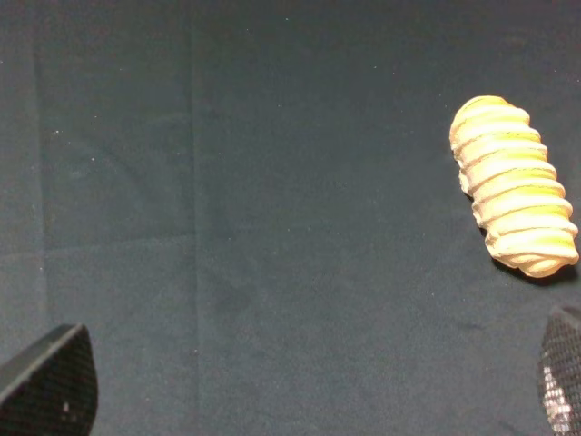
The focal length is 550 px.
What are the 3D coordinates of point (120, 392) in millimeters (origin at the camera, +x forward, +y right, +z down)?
(329, -104, 101)

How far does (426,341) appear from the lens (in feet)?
1.169

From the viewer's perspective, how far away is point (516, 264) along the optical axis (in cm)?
36.9

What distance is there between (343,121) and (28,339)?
0.274 m

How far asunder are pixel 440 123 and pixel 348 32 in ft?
0.408

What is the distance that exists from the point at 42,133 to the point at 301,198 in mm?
203

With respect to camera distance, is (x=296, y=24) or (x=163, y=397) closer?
(x=163, y=397)

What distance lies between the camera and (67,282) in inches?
14.21

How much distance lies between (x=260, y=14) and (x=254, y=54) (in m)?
0.051

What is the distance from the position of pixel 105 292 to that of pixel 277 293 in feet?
0.365

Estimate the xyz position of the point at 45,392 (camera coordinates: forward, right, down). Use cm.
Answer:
(9.6, -4.3, 3.0)

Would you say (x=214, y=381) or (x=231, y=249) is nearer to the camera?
(x=214, y=381)

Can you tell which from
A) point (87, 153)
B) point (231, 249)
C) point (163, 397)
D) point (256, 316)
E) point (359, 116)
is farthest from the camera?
point (359, 116)

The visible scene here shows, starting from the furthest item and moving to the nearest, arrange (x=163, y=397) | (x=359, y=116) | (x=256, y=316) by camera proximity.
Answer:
(x=359, y=116) > (x=256, y=316) > (x=163, y=397)

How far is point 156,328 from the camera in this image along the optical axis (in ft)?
1.146

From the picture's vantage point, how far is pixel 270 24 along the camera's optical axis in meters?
0.497

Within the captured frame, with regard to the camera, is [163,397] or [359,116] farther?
[359,116]

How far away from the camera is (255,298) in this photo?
0.364 meters

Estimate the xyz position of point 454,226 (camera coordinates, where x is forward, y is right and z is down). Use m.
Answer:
(0.401, 0.115, 0.004)

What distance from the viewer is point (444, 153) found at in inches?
17.10

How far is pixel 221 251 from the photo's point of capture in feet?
1.245

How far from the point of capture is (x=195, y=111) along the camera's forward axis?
441 mm

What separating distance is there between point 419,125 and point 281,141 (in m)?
0.114
